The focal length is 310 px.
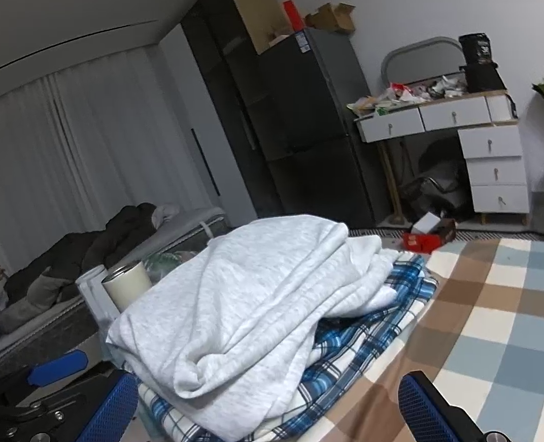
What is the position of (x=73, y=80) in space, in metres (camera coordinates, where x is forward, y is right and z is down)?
(2.308, -1.809, -1.421)

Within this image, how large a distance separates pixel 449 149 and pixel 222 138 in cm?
172.7

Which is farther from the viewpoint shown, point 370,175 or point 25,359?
point 370,175

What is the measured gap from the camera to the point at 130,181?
8.461ft

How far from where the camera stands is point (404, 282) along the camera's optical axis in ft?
1.129

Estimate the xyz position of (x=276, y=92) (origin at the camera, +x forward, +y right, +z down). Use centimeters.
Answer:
(197.2, 3.4, -86.8)

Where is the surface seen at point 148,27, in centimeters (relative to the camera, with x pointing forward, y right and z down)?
(234.2, -109.2, -186.1)

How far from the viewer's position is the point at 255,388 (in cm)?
21.3

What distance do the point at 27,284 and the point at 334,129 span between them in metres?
2.041

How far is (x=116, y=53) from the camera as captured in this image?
2.532 metres

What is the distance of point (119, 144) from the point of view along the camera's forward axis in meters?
2.545

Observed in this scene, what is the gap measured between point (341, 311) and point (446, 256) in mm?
258

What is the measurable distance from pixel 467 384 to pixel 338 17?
7.285 ft

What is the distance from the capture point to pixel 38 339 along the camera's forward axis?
1.003 m

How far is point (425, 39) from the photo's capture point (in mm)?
1541

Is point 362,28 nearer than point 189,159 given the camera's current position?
Yes

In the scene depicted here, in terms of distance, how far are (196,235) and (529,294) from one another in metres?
1.339

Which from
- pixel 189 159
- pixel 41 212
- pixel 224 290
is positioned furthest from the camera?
pixel 189 159

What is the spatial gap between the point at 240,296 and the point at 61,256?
1.479m

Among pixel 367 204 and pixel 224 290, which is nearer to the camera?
pixel 224 290

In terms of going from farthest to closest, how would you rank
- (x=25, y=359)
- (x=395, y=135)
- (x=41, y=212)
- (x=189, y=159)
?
1. (x=189, y=159)
2. (x=41, y=212)
3. (x=395, y=135)
4. (x=25, y=359)

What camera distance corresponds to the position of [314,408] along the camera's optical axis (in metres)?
0.236

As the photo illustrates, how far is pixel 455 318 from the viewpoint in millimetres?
308
